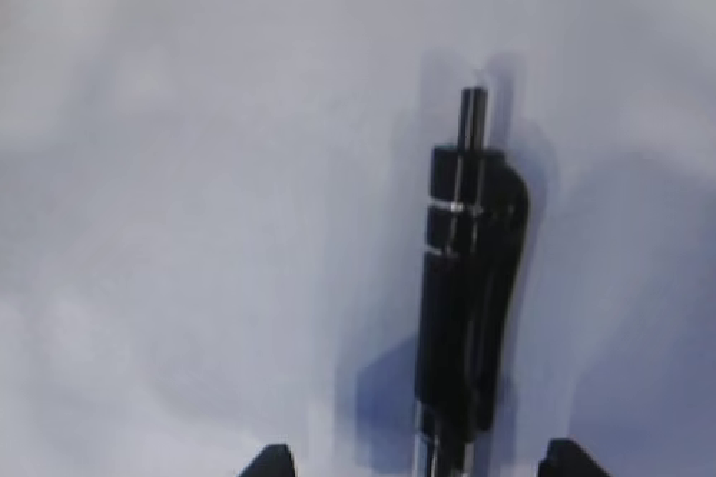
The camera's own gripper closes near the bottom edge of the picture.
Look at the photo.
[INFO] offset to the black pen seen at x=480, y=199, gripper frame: 11 mm to the right / 45 mm up / 4 mm forward
